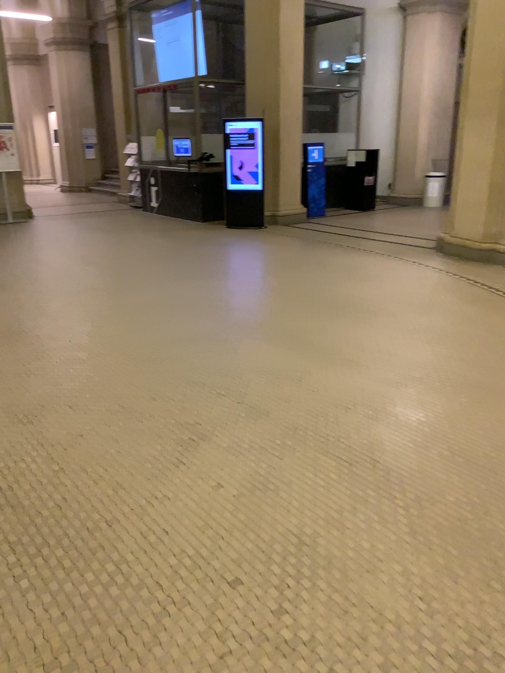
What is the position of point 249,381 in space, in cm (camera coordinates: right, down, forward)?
(-1, 34, 361)

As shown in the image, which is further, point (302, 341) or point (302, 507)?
point (302, 341)

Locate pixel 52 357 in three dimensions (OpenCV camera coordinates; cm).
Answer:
(-144, 21, 405)

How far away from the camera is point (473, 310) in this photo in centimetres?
495

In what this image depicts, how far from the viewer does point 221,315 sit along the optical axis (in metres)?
4.88

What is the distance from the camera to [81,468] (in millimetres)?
2676

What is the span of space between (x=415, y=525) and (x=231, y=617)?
0.86 m

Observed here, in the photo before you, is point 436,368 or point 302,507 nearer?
point 302,507

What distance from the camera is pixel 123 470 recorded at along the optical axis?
8.69 ft

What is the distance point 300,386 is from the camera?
3.53 m

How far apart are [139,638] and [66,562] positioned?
18.7 inches

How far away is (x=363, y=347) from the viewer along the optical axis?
416cm

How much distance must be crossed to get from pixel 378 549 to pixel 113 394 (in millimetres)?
1935

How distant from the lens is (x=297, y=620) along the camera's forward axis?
1.82m

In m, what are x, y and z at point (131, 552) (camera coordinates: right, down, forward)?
(-0.46, 0.85, 2.13)

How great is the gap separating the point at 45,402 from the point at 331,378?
1793mm

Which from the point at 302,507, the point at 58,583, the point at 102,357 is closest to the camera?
the point at 58,583

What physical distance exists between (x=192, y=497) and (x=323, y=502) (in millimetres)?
574

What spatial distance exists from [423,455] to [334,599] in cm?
107

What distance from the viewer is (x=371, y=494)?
2.46m

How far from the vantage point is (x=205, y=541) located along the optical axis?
2.18 meters

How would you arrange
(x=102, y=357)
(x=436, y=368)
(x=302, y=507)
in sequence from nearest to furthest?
(x=302, y=507), (x=436, y=368), (x=102, y=357)
